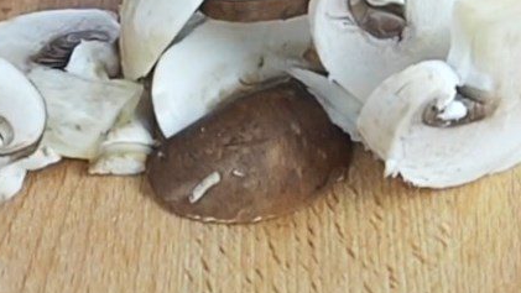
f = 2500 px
Q1. How much does the brown mushroom cap at 250,158 measure along its longest side? Reply in plain English.
A1. The estimate for the length of the brown mushroom cap at 250,158 is 35 mm.

Q2. For this image, determine the depth of the brown mushroom cap at 250,158. Reply in plain English.
A2. The brown mushroom cap at 250,158 appears at a camera distance of 437 mm.

